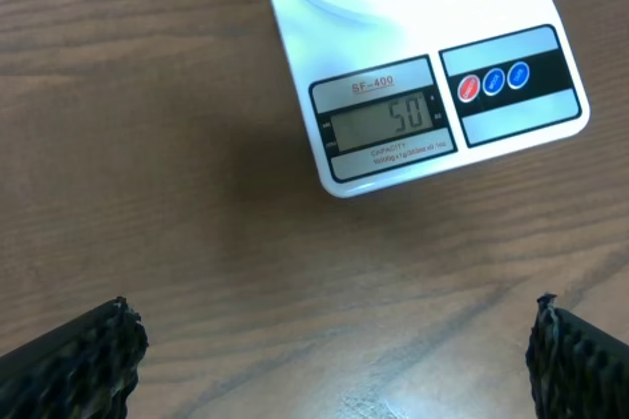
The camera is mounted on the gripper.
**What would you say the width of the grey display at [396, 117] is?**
Probably around 0.020 m.

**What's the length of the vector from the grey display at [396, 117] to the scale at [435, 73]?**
0.032 m

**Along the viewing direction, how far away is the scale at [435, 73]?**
Close to 0.231 m.

